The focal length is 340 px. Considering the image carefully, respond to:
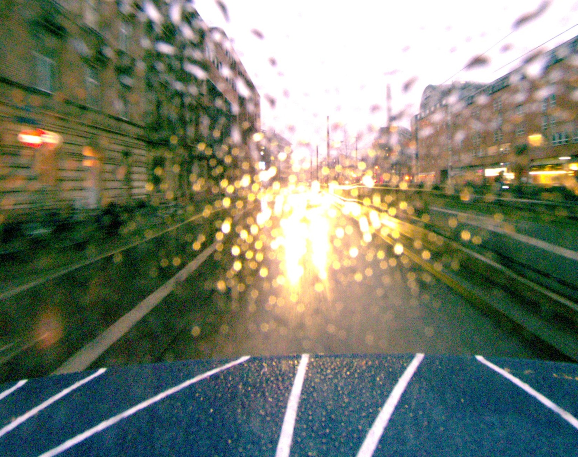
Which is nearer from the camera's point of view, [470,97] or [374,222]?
[374,222]

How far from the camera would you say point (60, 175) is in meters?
14.7

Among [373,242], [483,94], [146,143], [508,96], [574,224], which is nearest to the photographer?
[373,242]

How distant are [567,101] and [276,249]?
51.4 meters

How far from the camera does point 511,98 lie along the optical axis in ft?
170

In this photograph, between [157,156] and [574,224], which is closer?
[574,224]

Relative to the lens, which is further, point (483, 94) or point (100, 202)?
point (483, 94)

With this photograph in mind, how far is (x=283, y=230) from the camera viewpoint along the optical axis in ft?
39.4

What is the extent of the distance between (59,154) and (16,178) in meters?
2.38

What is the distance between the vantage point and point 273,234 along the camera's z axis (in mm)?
11115

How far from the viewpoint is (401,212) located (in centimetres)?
922

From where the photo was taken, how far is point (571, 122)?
4040 cm

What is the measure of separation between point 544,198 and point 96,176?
81.1 ft

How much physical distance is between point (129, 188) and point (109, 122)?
13.5 feet

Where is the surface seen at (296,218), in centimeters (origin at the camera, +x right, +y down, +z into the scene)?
(46, -57, 1775)

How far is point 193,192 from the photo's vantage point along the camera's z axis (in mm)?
30129

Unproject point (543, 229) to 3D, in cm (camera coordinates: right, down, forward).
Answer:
(851, 2, 1093)

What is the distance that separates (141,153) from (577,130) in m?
50.3

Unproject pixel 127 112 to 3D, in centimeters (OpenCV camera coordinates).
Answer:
(-953, -690, 1992)

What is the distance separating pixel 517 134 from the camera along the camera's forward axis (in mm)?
51309

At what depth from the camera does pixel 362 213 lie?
48.4 feet

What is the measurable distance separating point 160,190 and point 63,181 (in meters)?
9.88

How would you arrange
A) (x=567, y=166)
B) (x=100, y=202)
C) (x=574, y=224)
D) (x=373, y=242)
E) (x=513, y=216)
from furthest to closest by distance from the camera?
(x=567, y=166), (x=100, y=202), (x=513, y=216), (x=574, y=224), (x=373, y=242)
